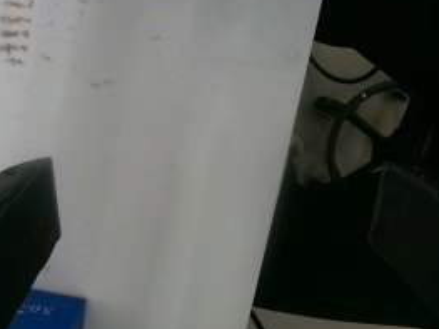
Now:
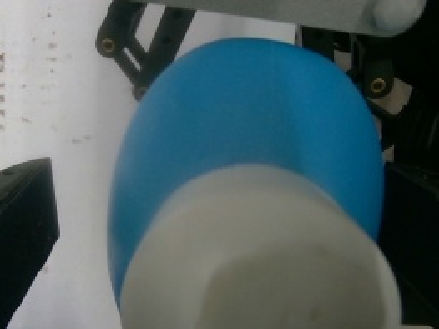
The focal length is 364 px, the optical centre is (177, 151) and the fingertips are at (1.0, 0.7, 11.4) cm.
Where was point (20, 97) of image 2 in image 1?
[45, 35]
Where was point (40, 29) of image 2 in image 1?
out of view
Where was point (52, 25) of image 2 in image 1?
out of view
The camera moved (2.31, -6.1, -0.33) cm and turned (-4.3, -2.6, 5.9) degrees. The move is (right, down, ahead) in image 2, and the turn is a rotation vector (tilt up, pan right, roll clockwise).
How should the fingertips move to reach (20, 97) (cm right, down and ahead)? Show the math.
Same point in image 1: (45, 35)
Lens distortion: small
With the camera's turn undone = (45, 35) rotated by (4.3, 2.6, -5.9) degrees = (48, 20)
Disparity in y = 20 − 97 = -77 px
Pixels from centre = 20 − 151 = -131 px
Depth = (focal length × move down − pixels from centre × move ahead) / disparity = (364 × (-6.1) − (-131) × (-0.33)) / (-77) = (-2220.4 − 43.23) / (-77) = -2263.63 / (-77) = 29.4 cm
Right of the camera = (x − centre x) × depth / focal length = (20 − 177) × 29.4 / 364 = -12.7 cm
Down from the camera = (y − centre y) × depth / focal length = (97 − 151) × 29.4 / 364 = -4.4 cm
From the fingertips = (right, down, depth) − fingertips = (-12.7, -4.4, 29.4) − (1.0, 0.7, 11.4) = (-13.7, -5.1, 18.0) cm
Is that point where the fingertips would close? no
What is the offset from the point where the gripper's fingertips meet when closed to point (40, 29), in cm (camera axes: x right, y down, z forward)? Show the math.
Same point in image 1: out of view, so can't triangulate
Estimated depth ≈ 28.3 cm
Right of the camera = (x − centre x) × depth / focal length = (40 − 177) × 28.3 / 364 = -10.7 cm
Down from the camera = (y − centre y) × depth / focal length = (29 − 151) × 28.3 / 364 = -9.5 cm
From the fingertips = (right, down, depth) − fingertips = (-10.7, -9.5, 28.3) − (1.0, 0.7, 11.4) = (-11.7, -10.2, 16.9) cm
Is that point where the fingertips would close? no
